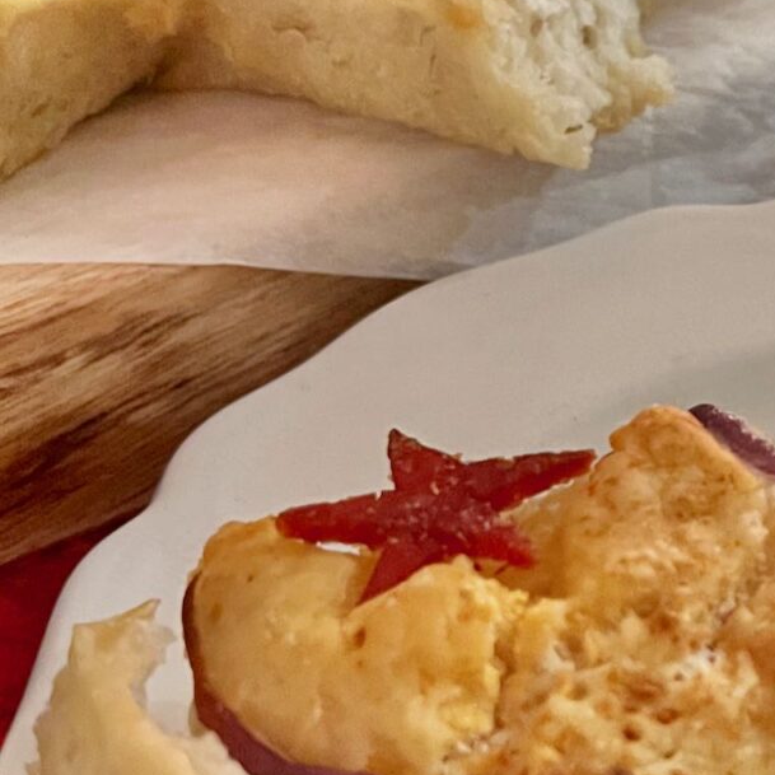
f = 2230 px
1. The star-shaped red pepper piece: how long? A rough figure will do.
It's 0.03 metres long.
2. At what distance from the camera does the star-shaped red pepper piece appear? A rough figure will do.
0.24 metres or so.
